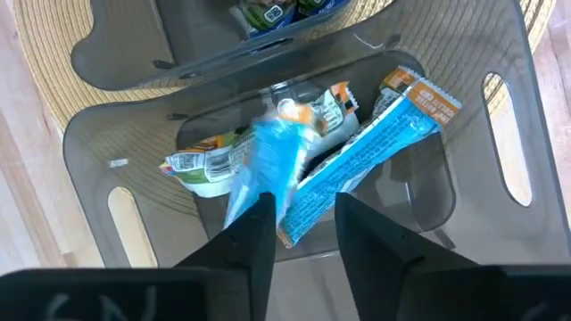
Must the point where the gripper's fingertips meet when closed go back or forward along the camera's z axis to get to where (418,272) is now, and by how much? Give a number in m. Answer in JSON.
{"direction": "back", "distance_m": 0.053}

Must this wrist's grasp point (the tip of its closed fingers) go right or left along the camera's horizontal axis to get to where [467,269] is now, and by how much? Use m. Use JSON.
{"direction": "right", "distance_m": 0.018}

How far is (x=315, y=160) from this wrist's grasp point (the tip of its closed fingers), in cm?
6.5

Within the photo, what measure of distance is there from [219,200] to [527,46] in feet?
0.712

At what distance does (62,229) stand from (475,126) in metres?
0.329

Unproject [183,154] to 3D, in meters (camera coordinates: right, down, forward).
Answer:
(-0.064, -0.002, 0.187)

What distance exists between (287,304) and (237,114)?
0.482 ft

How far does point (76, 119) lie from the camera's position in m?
0.134

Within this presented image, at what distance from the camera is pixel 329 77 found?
18.8 cm

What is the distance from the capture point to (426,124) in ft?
0.508

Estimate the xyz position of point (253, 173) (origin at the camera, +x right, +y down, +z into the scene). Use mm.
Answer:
(-14, 7, 142)

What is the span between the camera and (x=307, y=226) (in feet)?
0.595

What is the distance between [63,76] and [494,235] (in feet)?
1.087

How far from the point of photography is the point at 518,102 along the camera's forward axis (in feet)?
0.566

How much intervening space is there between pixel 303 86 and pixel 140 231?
0.173 metres

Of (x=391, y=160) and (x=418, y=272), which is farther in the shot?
(x=391, y=160)

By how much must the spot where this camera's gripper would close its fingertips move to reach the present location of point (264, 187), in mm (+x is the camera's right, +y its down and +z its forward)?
(-19, -5, 29)

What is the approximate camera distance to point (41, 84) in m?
0.230

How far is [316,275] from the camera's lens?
0.696 ft

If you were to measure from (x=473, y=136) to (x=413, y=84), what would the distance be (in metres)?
0.060

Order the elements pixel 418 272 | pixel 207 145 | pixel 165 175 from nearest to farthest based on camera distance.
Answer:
pixel 418 272
pixel 207 145
pixel 165 175

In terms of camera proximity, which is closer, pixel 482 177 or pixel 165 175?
pixel 482 177

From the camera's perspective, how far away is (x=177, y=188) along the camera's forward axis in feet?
0.721

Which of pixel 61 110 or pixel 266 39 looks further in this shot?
pixel 61 110

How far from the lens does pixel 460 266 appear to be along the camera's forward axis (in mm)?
59

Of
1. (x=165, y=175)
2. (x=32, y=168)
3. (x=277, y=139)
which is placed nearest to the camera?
(x=277, y=139)

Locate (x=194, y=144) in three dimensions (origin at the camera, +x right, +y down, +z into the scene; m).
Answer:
(-0.064, -0.010, 0.210)
